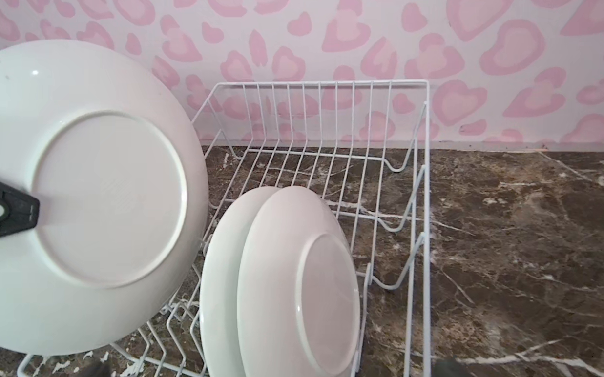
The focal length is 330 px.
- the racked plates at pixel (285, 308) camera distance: 238 mm
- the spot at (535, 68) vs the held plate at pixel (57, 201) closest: the held plate at pixel (57, 201)
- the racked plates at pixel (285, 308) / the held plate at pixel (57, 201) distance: 161 mm
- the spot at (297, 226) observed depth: 274 mm
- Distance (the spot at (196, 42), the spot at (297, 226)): 408 mm
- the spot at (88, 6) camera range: 519 mm
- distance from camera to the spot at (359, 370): 347 mm
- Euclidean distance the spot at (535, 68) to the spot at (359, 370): 442 mm
